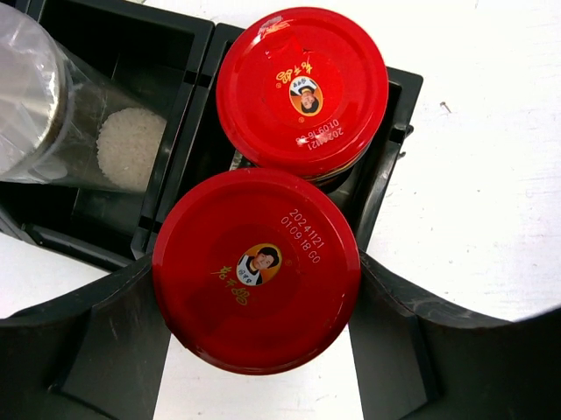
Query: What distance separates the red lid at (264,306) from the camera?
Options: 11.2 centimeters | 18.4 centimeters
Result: 11.2 centimeters
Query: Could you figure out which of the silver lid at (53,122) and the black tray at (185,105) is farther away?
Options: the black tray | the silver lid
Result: the black tray
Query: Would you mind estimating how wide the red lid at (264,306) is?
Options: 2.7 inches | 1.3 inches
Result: 2.7 inches
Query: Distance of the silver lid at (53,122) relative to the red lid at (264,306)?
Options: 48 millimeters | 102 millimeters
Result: 102 millimeters
